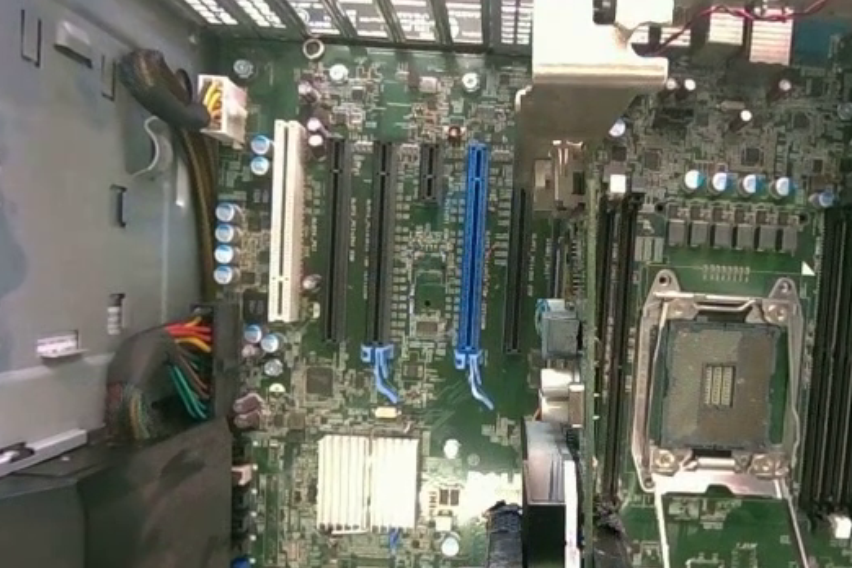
Q: Viewed upside down, would the gpu look lower in the photo than the open CPU socket?
A: no
Q: Would a block dropped immediately to the image-right of the open CPU socket crowd the space between the open CPU socket and the gpu?
A: no
Q: If this photo were flipped left-to-right, would the gpu appear to the left or right of the open CPU socket?
A: right
Q: After exchanging the positions of the open CPU socket and the gpu, would the camera see the gpu as the nearer of the two?
A: no
